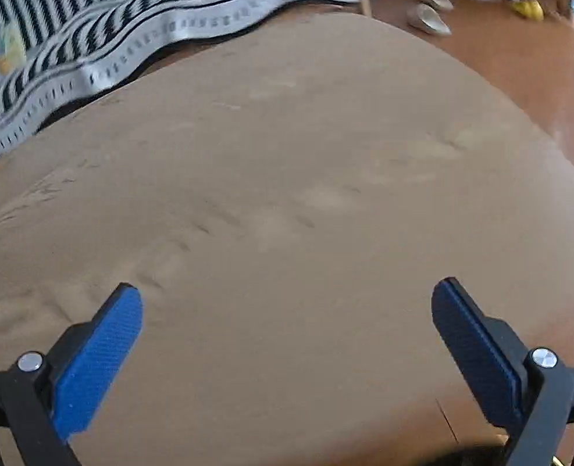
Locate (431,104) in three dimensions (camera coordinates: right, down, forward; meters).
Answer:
(0.125, -0.107, 0.274)

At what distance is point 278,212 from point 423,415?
15.9 cm

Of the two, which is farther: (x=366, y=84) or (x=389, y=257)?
(x=366, y=84)

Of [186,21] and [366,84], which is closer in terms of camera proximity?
[366,84]

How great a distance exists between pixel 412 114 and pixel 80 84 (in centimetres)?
99.9

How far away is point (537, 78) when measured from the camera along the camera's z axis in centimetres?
92.3

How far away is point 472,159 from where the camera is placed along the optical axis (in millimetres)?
227

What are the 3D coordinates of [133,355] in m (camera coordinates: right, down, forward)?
(-0.097, 0.081, 0.204)

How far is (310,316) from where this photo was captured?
19.5 centimetres

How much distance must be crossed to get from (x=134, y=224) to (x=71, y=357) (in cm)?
22.2

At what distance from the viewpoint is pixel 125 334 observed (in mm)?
98

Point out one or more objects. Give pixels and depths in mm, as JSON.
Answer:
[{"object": "round wooden desk", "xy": [287, 213], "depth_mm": 243}]

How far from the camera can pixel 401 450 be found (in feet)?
0.46

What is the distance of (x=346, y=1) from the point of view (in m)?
0.93

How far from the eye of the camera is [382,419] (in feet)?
0.50

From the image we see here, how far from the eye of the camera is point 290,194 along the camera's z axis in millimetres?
253

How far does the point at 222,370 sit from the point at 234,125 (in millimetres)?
227

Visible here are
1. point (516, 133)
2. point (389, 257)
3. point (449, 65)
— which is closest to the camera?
point (389, 257)
